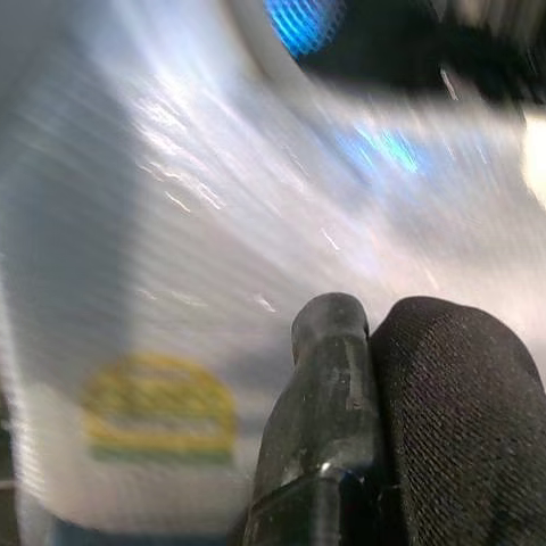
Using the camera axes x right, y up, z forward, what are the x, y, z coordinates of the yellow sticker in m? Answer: (-0.099, -0.070, 0.241)
